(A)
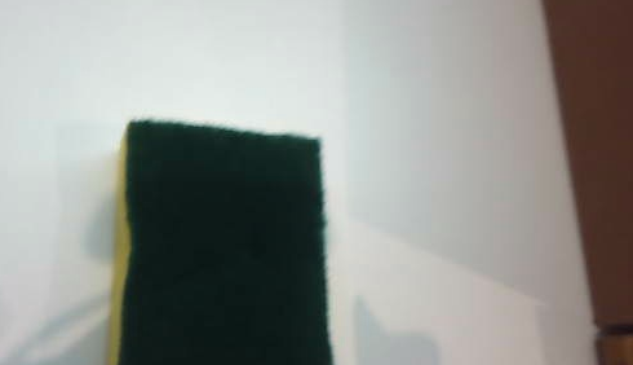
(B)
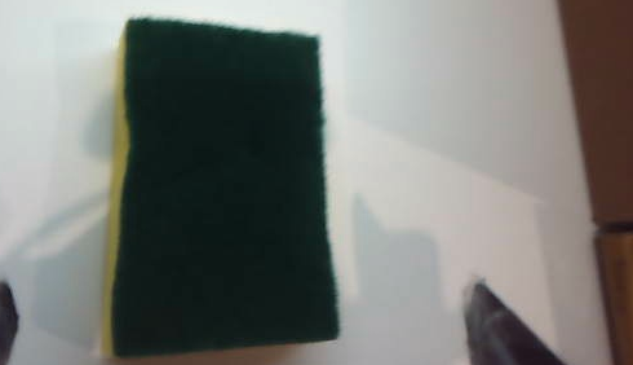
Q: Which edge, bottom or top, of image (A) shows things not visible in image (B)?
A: Top
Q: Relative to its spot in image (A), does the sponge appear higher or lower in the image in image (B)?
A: Higher
